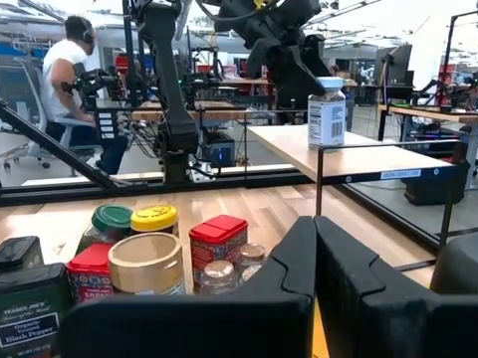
Fill the blank with left or right so the sentence is incorrect for the camera view: 'The gripper is not to the ___ of the green-lidded spice jar at (25, 296).'
Right
To make the green-lidded spice jar at (25, 296) bump the white-lidded jar at (326, 105) by a sideways shove, should the shove go leftward or rightward, as the camera sees it?
Rightward
In image terms, which way, right or left, should the gripper shift to go from the green lid at (111, 215) over to the white-lidded jar at (326, 105)?
Right
